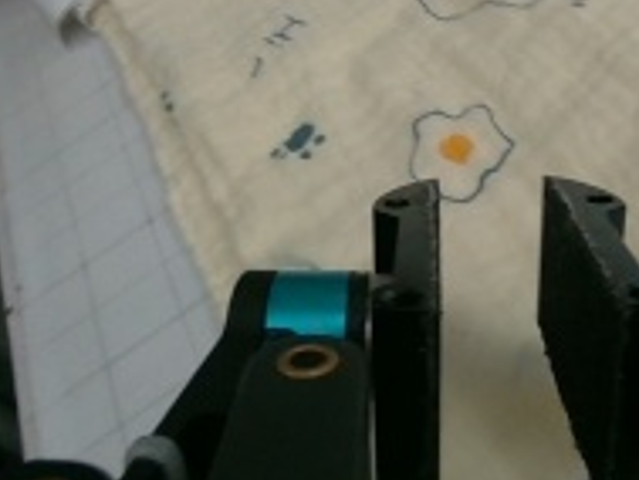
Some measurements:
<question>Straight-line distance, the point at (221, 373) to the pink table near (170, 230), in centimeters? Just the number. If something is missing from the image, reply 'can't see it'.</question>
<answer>can't see it</answer>
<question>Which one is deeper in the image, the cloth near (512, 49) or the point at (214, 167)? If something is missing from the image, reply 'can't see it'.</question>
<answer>point at (214, 167)</answer>
